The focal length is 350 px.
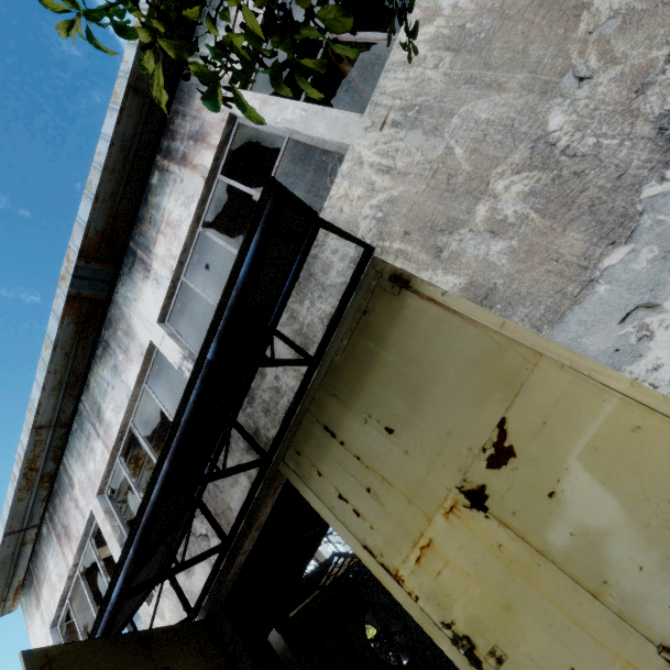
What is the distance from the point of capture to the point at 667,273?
2.47m

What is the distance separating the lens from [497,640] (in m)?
2.90

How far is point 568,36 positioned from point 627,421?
315cm

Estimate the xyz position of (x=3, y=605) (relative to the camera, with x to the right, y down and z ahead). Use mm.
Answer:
(-8776, 7178, 9362)

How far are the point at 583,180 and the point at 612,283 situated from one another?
2.82 feet

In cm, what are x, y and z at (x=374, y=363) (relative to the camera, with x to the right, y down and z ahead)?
(42, 31, 375)

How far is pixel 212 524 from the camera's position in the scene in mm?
5023

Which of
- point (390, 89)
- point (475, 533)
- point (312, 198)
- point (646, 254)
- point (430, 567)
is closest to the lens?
point (646, 254)

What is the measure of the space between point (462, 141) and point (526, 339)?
1.99 m

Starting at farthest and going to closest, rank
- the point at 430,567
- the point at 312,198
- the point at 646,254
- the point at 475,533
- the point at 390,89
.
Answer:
the point at 312,198, the point at 390,89, the point at 430,567, the point at 475,533, the point at 646,254

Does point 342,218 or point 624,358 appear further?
point 342,218

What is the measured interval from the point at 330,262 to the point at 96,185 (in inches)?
210

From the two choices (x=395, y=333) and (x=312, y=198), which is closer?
(x=395, y=333)

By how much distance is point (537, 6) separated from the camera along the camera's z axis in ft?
10.1

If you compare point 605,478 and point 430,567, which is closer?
point 605,478

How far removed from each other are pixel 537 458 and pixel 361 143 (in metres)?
3.69

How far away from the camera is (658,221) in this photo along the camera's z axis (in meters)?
2.52

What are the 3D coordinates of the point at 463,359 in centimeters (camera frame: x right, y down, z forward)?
(118, 22, 322)

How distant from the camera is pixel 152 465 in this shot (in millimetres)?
10832

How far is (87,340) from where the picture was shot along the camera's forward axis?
7.78 m

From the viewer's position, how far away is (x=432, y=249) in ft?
11.5

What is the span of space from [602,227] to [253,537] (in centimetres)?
539

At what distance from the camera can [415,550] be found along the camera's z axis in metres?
3.36
